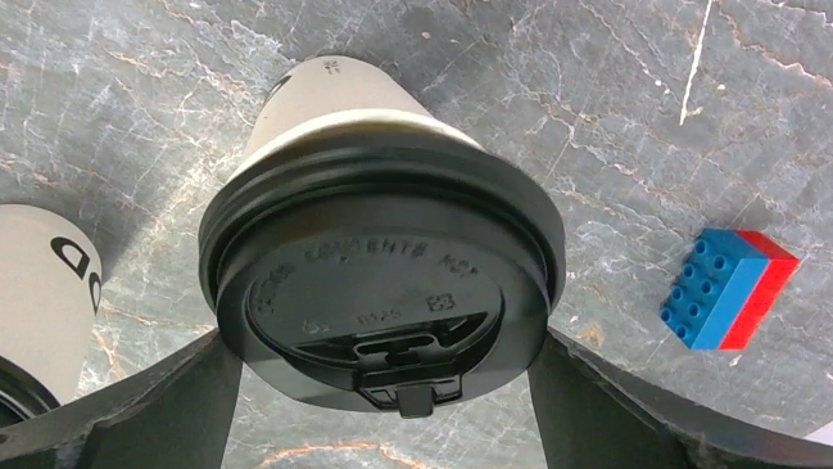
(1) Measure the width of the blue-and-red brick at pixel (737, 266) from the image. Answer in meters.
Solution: Something like 0.052 m.
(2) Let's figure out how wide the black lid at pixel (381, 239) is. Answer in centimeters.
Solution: Something like 8.2 cm.
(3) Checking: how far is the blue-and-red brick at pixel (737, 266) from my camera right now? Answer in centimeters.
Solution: Depth: 29.1 cm.
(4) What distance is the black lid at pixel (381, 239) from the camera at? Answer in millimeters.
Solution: 109 mm or so.
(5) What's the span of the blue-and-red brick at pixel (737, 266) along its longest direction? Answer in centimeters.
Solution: It measures roughly 7.5 cm.
